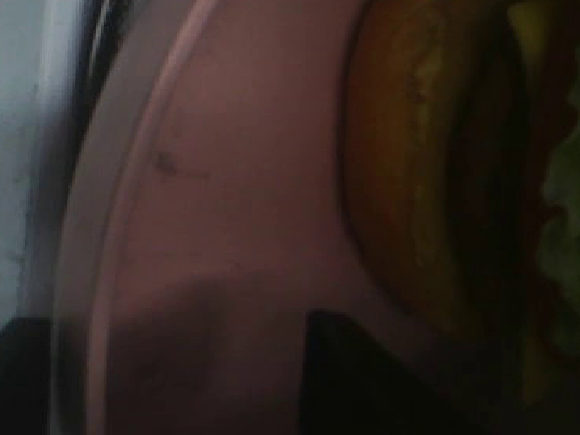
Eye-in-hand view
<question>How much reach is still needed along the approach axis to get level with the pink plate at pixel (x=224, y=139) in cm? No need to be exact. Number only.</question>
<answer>5</answer>
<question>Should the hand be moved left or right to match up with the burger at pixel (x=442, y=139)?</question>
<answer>right</answer>
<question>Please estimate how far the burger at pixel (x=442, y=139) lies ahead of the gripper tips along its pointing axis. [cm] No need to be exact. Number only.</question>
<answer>6</answer>
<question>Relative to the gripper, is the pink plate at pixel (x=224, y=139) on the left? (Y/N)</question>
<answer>N</answer>
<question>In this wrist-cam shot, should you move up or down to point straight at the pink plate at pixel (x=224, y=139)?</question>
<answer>up</answer>
